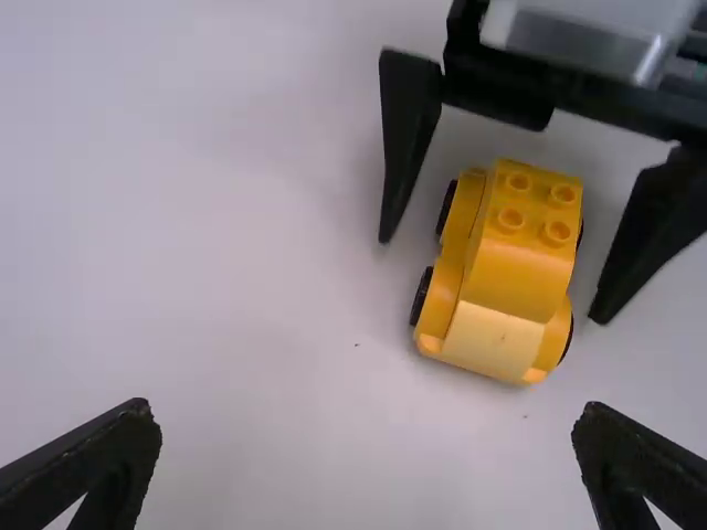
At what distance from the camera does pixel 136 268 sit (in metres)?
0.201

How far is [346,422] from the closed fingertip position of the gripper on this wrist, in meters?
0.084

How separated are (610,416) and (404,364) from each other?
0.349ft

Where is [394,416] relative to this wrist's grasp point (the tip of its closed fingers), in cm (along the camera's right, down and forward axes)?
(1.3, 2.6, 8.1)

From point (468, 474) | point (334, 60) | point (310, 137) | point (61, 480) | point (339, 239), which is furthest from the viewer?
point (334, 60)

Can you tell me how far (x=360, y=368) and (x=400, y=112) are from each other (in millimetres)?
106

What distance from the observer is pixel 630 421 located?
0.081 meters

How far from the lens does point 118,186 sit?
0.726ft

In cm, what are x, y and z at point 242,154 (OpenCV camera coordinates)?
(-6.5, -6.2, 23.2)

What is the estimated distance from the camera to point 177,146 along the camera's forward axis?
234mm

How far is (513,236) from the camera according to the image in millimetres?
148

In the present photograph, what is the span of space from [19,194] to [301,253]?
5.87 inches

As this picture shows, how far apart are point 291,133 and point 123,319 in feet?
0.421

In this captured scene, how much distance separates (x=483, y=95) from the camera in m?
0.192

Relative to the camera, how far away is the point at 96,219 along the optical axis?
0.696ft

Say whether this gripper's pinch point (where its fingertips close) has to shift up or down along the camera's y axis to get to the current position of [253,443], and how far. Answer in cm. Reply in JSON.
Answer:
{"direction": "down", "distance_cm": 3.4}

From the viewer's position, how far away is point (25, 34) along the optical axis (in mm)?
270

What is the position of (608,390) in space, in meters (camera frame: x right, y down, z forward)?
(0.105, 0.052, 0.183)

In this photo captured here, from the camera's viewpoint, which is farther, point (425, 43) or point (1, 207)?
point (425, 43)

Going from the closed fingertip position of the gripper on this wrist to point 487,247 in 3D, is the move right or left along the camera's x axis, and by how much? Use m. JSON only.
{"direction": "right", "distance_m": 0.042}

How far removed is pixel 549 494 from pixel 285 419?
10.7 centimetres

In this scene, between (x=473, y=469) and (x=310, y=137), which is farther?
(x=310, y=137)

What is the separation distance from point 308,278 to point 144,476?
12.0 centimetres

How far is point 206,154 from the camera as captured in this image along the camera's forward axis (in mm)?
232

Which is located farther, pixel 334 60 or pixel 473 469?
pixel 334 60

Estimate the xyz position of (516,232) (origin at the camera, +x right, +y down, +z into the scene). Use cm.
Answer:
(5.3, -1.3, 14.7)

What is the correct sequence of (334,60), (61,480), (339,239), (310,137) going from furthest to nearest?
(334,60) → (310,137) → (339,239) → (61,480)
